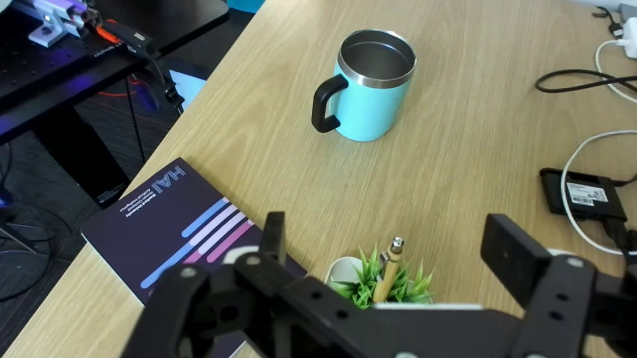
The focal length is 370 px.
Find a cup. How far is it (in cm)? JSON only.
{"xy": [364, 92], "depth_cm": 40.5}
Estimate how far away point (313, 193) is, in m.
0.441
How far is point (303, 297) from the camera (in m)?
0.090
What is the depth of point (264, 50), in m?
0.561
